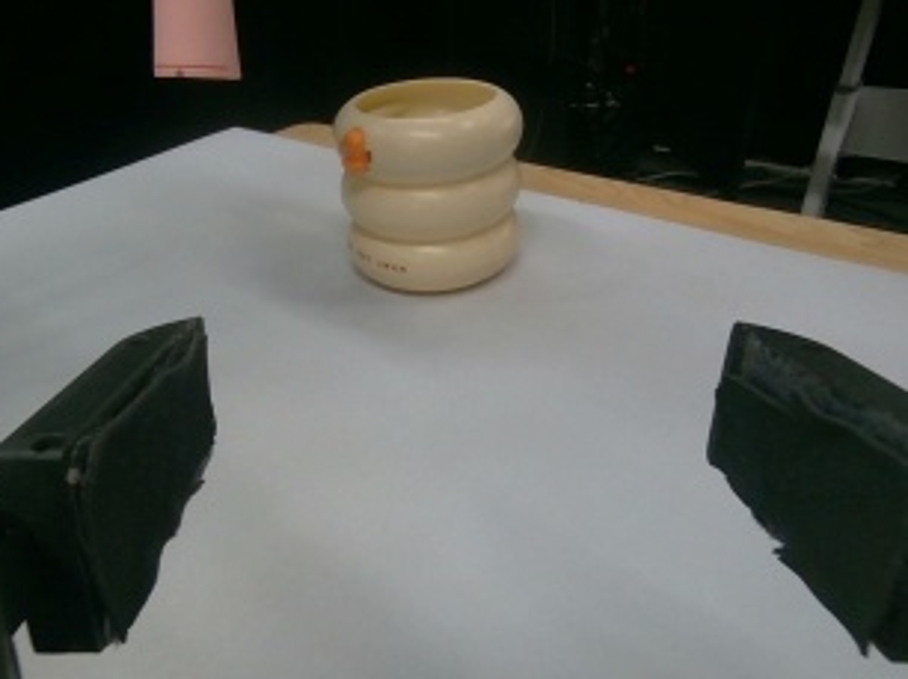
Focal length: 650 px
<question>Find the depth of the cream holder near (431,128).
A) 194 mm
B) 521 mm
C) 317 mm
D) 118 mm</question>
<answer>C</answer>
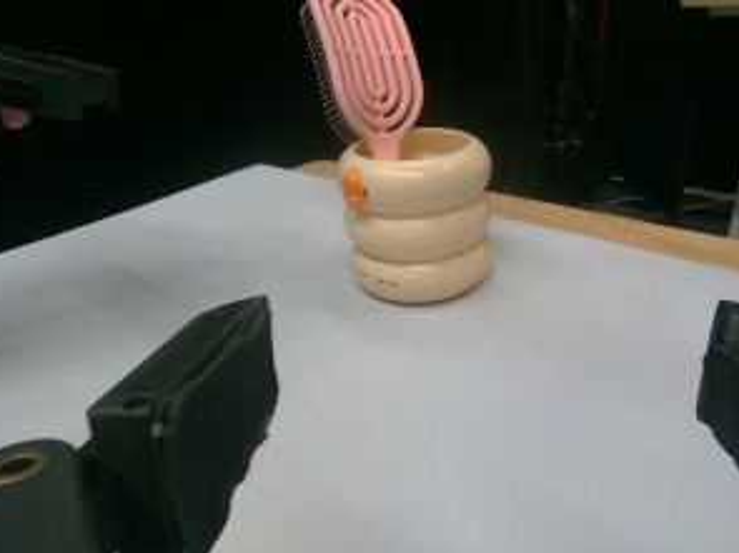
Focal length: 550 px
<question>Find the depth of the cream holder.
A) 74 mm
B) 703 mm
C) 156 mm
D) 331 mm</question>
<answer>D</answer>
